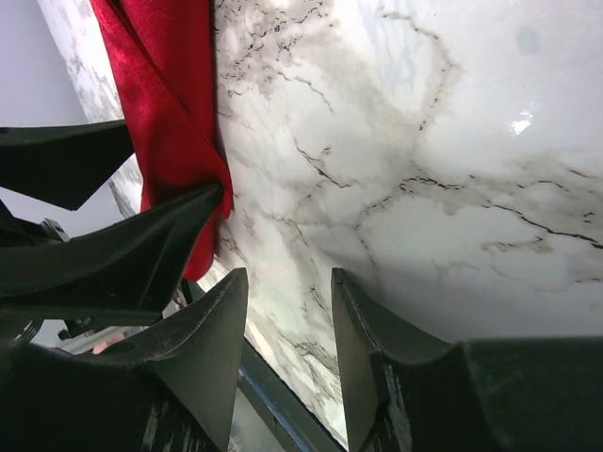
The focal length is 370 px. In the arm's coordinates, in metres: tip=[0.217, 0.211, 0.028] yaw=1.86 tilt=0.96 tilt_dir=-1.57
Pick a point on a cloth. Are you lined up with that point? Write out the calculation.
Cloth: pixel (157, 40)
Where the gripper would land if lowered straight down: (322, 259)
Gap right in the image ≈ -0.078 m
Gap up in the image ≈ 0.078 m
Image right, in the arm's axes = (cos(yaw), sin(yaw)) = (cos(1.86), sin(1.86)) = (-0.285, 0.958)
Image up, in the arm's axes = (-sin(yaw), cos(yaw)) = (-0.958, -0.285)
Move = gap right × image right + gap up × image up = -0.078 × (-0.285, 0.958) + 0.078 × (-0.958, -0.285) = (-0.052, -0.097) m
New position = tip + move = (0.217, 0.211) + (-0.052, -0.097) = (0.165, 0.114) m
Length of the move = √((-0.052)² + (-0.097)²) = 0.110 m
Lined up (within 0.02 m)? 0.110 ≥ 0.02, so no
